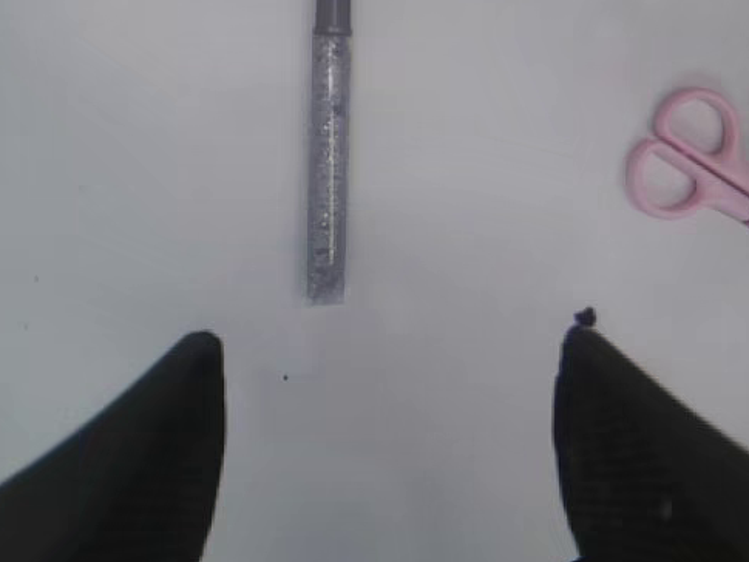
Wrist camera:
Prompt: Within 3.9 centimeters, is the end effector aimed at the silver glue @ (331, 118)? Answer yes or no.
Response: Yes

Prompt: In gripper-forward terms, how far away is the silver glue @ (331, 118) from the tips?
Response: Around 15.6 centimeters

